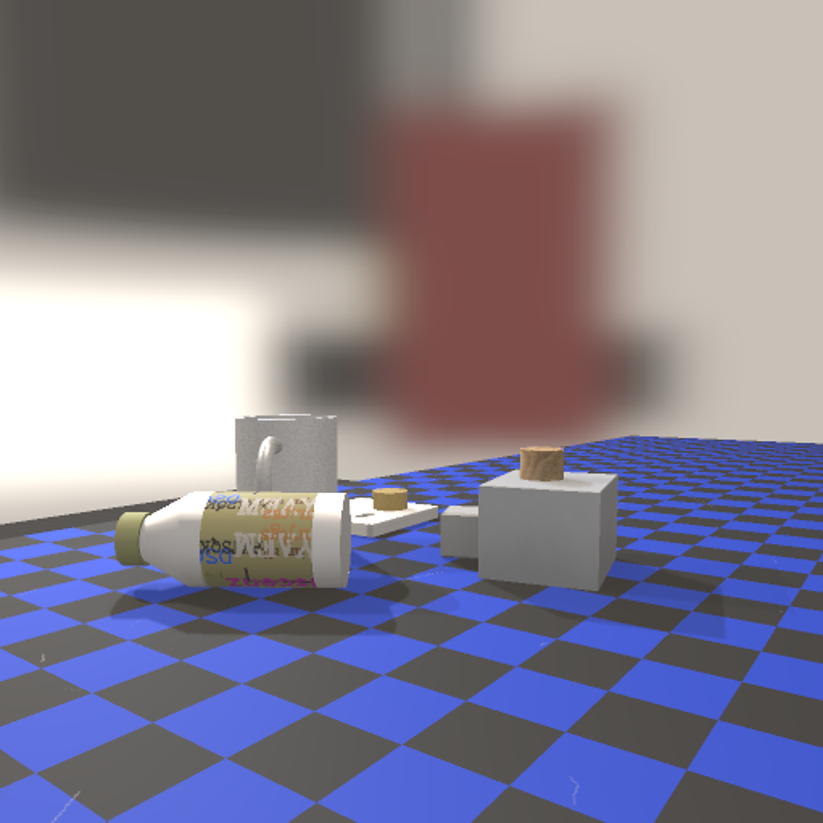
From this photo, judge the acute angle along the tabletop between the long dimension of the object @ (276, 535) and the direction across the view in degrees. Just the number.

1

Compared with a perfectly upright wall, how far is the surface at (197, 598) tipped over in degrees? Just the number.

90

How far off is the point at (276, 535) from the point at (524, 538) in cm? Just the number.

13.9

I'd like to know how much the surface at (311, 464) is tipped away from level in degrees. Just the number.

90

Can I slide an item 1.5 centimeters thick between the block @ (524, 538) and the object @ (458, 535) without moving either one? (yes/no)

no

